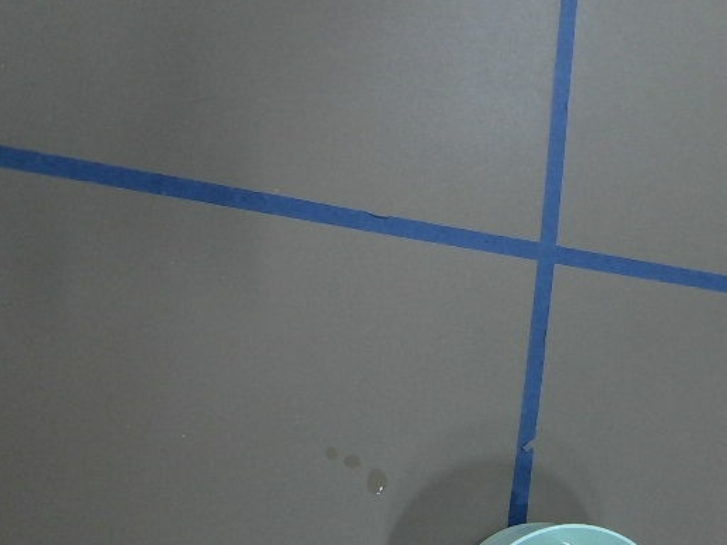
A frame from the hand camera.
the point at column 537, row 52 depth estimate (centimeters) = 36
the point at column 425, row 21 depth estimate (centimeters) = 35
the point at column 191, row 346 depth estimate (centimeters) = 32
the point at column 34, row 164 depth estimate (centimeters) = 32
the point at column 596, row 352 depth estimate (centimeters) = 35
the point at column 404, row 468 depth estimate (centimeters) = 33
